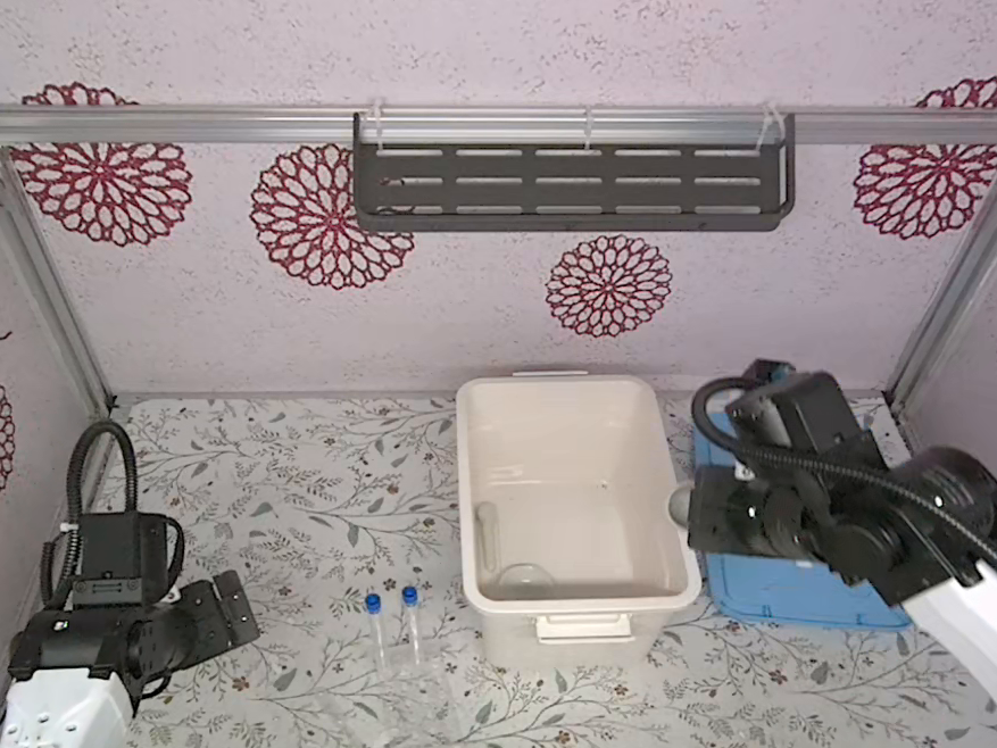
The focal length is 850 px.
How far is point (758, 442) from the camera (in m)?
0.529
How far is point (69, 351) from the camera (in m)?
1.182
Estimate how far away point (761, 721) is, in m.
0.927
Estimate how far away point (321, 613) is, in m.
1.015
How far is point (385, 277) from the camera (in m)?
1.136
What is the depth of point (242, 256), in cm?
109.9
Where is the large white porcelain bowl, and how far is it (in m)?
(524, 579), 1.021 m
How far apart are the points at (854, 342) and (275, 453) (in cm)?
84.0
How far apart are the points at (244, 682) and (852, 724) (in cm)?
67.4
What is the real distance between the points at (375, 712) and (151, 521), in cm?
38.8
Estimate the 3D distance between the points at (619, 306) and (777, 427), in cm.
69.0
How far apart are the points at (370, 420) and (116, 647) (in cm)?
70.8
